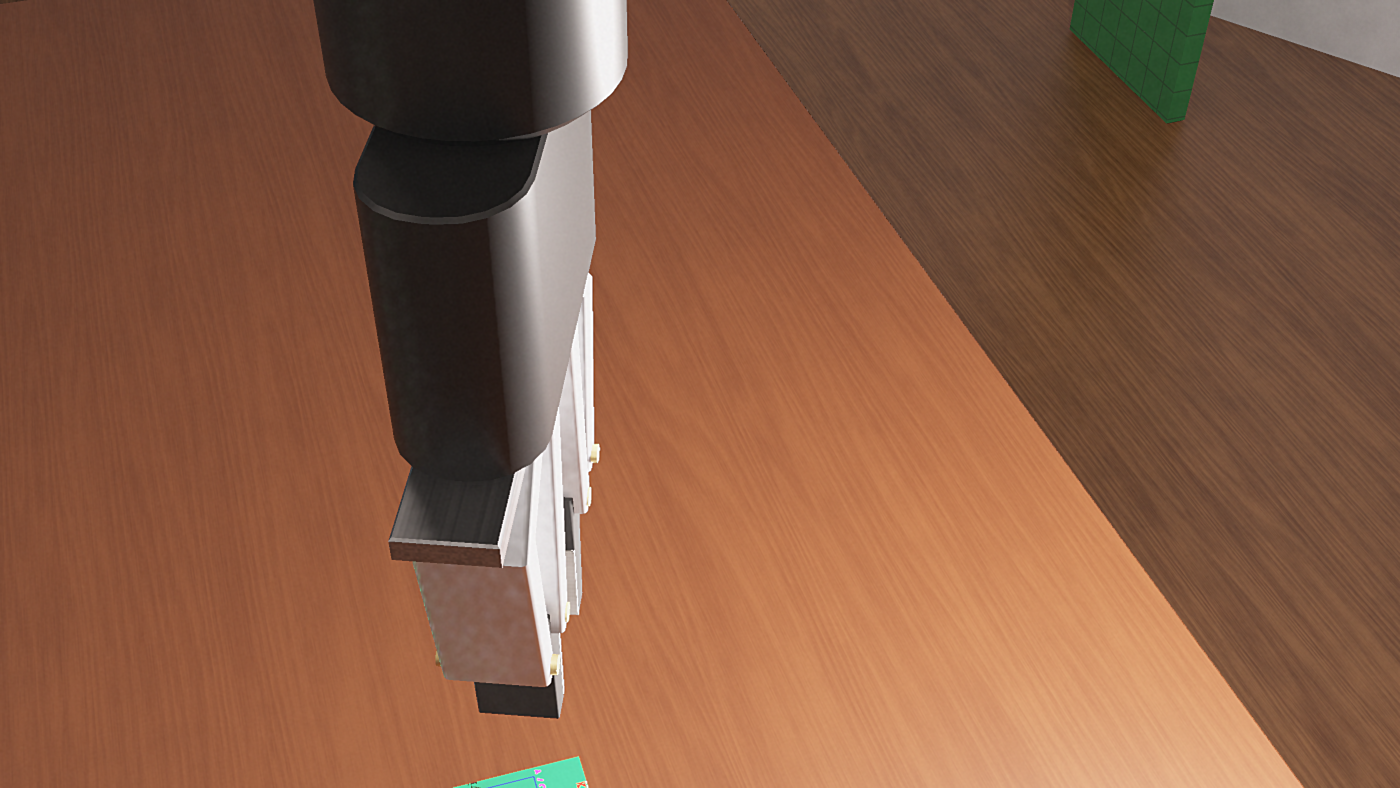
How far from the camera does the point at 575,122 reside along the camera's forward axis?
30.9cm

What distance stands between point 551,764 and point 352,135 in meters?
0.620

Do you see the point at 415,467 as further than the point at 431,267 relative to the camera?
Yes

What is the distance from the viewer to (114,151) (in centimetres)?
122.1

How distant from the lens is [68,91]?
1284 millimetres

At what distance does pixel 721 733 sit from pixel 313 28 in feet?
2.620

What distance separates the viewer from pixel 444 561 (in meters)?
0.290

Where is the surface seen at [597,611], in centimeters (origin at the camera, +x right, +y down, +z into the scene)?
(-5.7, 12.0, 88.7)

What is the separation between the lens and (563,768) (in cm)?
79.2

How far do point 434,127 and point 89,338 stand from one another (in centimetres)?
86.7

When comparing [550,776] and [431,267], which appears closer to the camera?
[431,267]

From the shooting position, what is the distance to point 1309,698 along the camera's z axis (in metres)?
1.762

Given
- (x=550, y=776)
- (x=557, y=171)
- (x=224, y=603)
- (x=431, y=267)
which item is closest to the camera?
(x=431, y=267)

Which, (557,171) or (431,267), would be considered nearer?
(431,267)

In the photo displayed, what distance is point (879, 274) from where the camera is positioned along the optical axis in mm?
1118

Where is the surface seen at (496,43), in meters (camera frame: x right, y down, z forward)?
(-0.033, -0.056, 0.257)

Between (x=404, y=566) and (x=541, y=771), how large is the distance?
0.570 feet

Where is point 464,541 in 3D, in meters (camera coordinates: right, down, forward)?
(-0.042, 0.026, 0.287)

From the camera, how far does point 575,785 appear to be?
2.573 feet

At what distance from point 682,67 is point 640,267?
27.3cm

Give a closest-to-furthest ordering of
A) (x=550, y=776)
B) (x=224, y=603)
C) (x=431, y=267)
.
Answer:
(x=431, y=267), (x=550, y=776), (x=224, y=603)

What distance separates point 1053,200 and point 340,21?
229.5 cm

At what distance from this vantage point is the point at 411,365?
0.918ft
